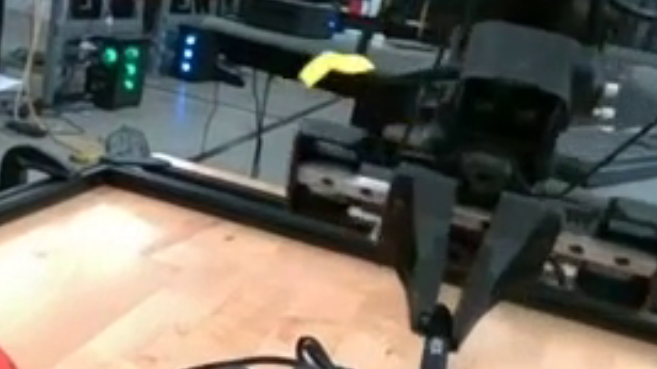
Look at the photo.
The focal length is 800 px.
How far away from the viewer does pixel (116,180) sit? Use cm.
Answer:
I'd estimate 81.5 centimeters.
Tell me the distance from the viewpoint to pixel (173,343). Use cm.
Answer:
51.8 centimeters or so.
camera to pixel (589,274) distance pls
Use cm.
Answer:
The camera is 41.0 centimeters from pixel (589,274).
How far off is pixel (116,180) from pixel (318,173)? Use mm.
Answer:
Best guess: 460 millimeters.
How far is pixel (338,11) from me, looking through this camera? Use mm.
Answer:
Pixel (338,11) sits about 1386 millimeters away.
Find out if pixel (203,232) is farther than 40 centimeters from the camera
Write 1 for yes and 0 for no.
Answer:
1
